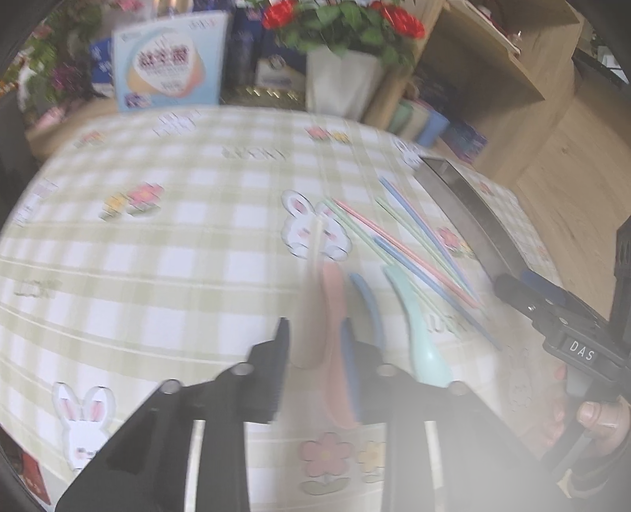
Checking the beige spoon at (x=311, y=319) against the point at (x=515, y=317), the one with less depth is the beige spoon at (x=311, y=319).
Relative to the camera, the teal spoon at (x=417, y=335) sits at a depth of 8.1 in.
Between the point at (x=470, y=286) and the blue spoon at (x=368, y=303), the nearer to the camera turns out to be the blue spoon at (x=368, y=303).
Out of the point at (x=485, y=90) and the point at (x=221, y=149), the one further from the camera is the point at (x=485, y=90).
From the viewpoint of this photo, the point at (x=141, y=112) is 13.3 in away.
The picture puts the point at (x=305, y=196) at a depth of 11.3 in.
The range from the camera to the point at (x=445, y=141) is 26.9 in.
